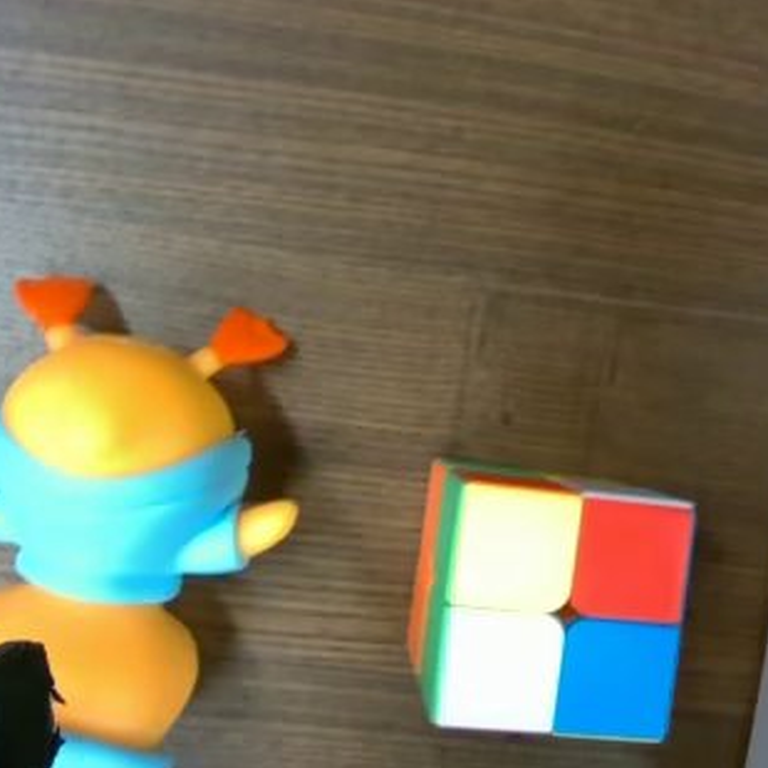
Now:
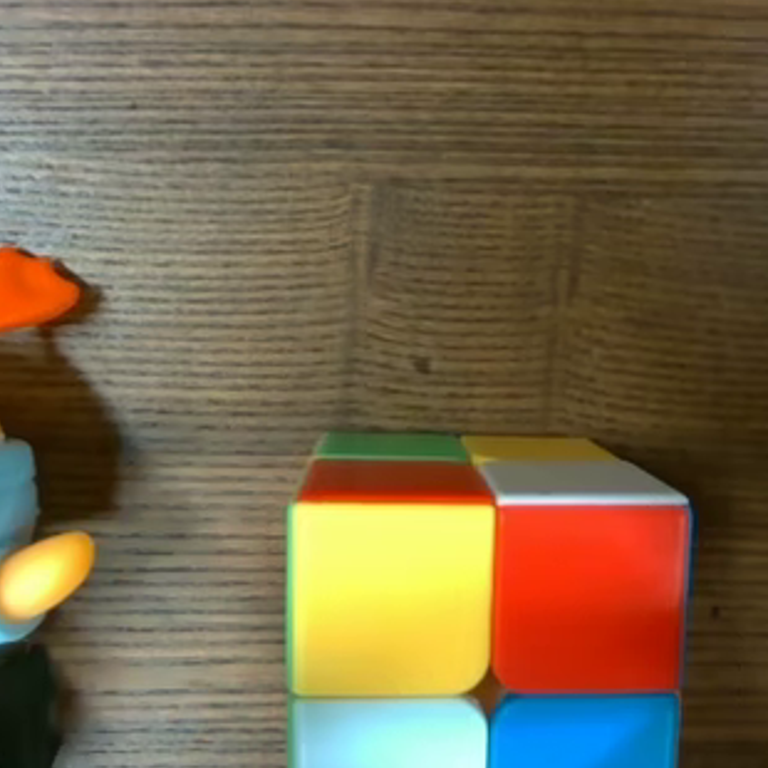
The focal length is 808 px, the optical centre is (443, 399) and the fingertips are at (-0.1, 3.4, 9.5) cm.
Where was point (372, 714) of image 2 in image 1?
[496, 620]
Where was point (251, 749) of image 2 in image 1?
[355, 685]
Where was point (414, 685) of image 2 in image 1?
[523, 604]
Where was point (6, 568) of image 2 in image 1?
[244, 518]
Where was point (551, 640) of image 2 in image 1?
[608, 584]
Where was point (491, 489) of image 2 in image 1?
[575, 488]
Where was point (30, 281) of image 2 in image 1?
[258, 332]
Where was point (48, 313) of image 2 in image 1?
[268, 355]
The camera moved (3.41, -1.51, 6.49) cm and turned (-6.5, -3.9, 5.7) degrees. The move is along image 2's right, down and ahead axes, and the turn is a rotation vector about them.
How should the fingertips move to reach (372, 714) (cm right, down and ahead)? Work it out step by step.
In image 1: (496, 620)
Lens distortion: small
Without the rotation = (496, 620) rotated by (6.5, 3.9, -5.7) degrees = (567, 517)
Disparity in y = 517 − 714 = -197 px
Pixels from centre = 517 − 399 = 118 px
Depth = (focal length × move down − pixels from centre × move ahead) ÷ disparity = (808 × (-1.51) − 118 × 6.49) ÷ (-197) = (-1220.08 − 765.82) ÷ (-197) = -1985.9 ÷ (-197) = 10.1 cm
Right of the camera = (x − centre x) × depth ÷ focal length = (372 − 443) × 10.1 ÷ 808 = -0.9 cm
Down from the camera = (y − centre y) × depth ÷ focal length = (714 − 399) × 10.1 ÷ 808 = 3.9 cm
From the fingertips = (right, down, depth) − fingertips = (-0.9, 3.9, 10.1) − (-0.1, 3.4, 9.5) = (-0.8, 0.5, 0.6) cm
Would closing now pinch that exact spot? yes
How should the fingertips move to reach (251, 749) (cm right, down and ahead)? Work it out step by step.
In image 1: (355, 685)
Lens distortion: small
Without the rotation = (355, 685) rotated by (6.5, 3.9, -5.7) degrees = (436, 589)
Disparity in x = 436 − 251 = 185 px
Pixels from centre = 436 − 443 = -7 px
Depth = (focal length × move right − pixels from centre × move ahead) ÷ disparity = (808 × 3.41 − (-7) × 6.49) ÷ 185 = (2755.28 − (-45.43)) ÷ 185 = 2800.71 ÷ 185 = 15.1 cm
Right of the camera = (x − centre x) × depth ÷ focal length = (251 − 443) × 15.1 ÷ 808 = -3.6 cm
Down from the camera = (y − centre y) × depth ÷ focal length = (749 − 399) × 15.1 ÷ 808 = 6.5 cm
From the fingertips = (right, down, depth) − fingertips = (-3.6, 6.5, 15.1) − (-0.1, 3.4, 9.5) = (-3.5, 3.1, 5.6) cm
Would closing now pinch that exact spot? no
